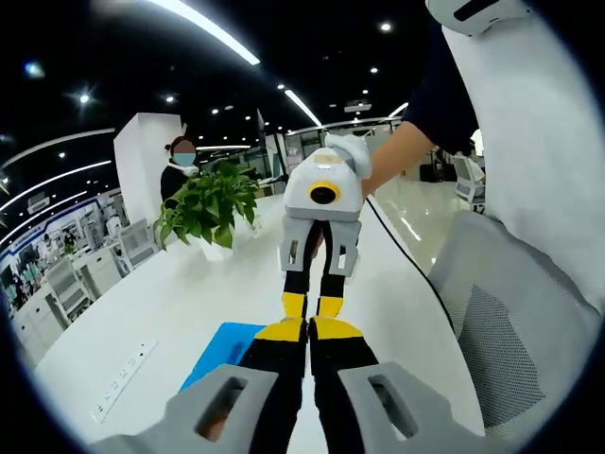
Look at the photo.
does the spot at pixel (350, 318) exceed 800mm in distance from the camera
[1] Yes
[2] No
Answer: [2] No
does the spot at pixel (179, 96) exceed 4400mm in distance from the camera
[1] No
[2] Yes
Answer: [1] No
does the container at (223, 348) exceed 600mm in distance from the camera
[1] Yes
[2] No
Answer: [2] No
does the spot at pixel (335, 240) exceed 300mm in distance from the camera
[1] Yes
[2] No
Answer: [2] No
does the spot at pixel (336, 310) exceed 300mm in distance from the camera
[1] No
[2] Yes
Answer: [1] No
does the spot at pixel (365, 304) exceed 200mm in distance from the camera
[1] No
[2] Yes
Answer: [2] Yes
